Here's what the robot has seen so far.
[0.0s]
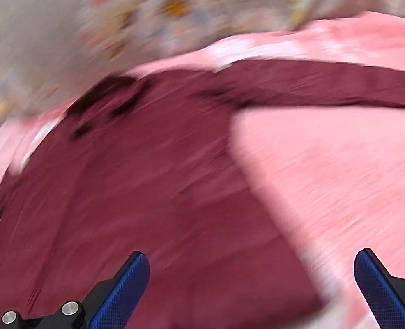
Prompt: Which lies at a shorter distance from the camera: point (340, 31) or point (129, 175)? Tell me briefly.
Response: Depth-wise, of point (340, 31) and point (129, 175), the nearer is point (129, 175).

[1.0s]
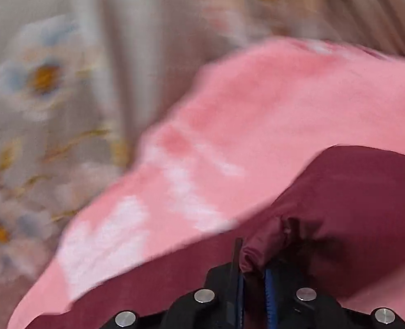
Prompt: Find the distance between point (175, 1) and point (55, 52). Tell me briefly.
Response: A string stretched from point (175, 1) to point (55, 52) would measure 24.2 cm.

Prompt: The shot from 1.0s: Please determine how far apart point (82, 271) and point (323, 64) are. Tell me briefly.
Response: The real-world distance between point (82, 271) and point (323, 64) is approximately 49.4 cm.

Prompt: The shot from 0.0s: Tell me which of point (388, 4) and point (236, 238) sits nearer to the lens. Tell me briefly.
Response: Comparing how far point (388, 4) and point (236, 238) are from the camera, the nearer is point (236, 238).

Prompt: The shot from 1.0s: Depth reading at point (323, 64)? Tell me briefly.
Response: The z-distance from the camera to point (323, 64) is 33.6 cm.

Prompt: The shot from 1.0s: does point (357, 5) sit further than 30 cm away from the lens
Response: Yep.

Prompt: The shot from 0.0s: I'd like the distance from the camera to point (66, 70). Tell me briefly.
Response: The camera is separated from point (66, 70) by 66.4 cm.

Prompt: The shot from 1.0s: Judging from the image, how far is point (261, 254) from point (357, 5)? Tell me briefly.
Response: From point (261, 254) to point (357, 5) it is 57.9 cm.

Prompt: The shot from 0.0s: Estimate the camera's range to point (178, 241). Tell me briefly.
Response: Looking through the camera, point (178, 241) is about 20.5 cm away.

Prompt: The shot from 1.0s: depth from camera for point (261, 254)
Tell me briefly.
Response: Point (261, 254) appears at a camera distance of 9.1 cm.

